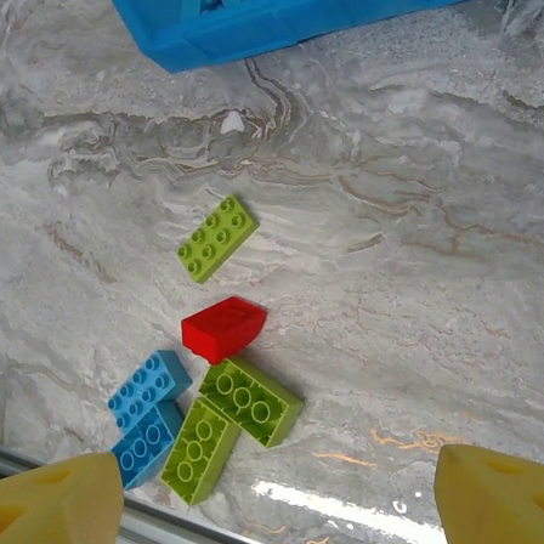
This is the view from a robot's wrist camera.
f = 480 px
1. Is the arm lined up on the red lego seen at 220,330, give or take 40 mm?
No
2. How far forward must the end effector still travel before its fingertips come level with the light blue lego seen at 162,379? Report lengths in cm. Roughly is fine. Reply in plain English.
The gripper's remaining advance to be level with the light blue lego seen at 162,379 is 21 cm.
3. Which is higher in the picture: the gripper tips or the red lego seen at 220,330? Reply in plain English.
In the picture, the red lego seen at 220,330 appears higher than the gripper tips.
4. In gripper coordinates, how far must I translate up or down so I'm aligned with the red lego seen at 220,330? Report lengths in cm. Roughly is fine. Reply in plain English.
For the arm to point straight at the red lego seen at 220,330, its up/down shift in the gripper's frame is 8 cm down.
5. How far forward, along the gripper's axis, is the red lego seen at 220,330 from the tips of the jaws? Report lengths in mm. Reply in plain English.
The forward distance from the fingertips along the approach axis to the red lego seen at 220,330 is 193 mm.
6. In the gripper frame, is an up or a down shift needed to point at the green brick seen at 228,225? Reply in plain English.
To aim directly at the green brick seen at 228,225, the end effector must shift, in its own frame, down.
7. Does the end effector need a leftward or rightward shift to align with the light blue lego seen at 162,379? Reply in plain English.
Relative to the gripper, the light blue lego seen at 162,379 is on the left.
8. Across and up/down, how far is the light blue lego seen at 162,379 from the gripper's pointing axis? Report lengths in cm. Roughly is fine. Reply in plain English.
Aligning the claw with the light blue lego seen at 162,379 in the gripper's frame takes 8 cm left and 13 cm down.
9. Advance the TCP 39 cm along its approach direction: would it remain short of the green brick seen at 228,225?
No
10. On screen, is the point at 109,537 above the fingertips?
No.
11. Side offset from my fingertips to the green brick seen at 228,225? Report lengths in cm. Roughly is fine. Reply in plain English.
Laterally, the green brick seen at 228,225 lies away from the gripper tips by 3 cm left.
